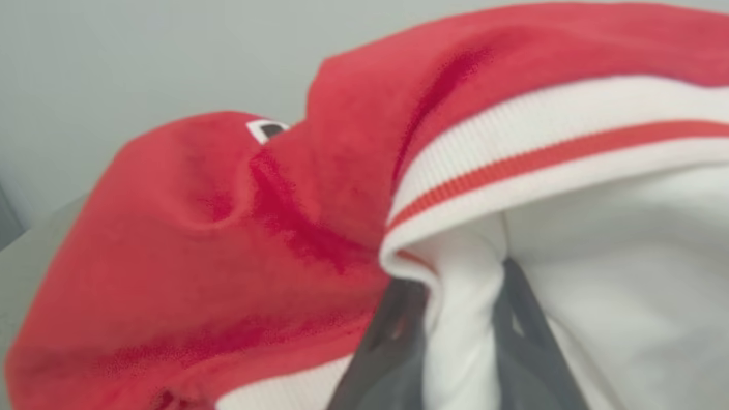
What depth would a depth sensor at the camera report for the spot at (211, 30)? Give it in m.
roughly 0.608 metres

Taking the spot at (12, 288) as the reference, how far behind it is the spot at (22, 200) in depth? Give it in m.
roughly 0.461 metres

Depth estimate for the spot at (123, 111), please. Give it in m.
roughly 0.702 metres

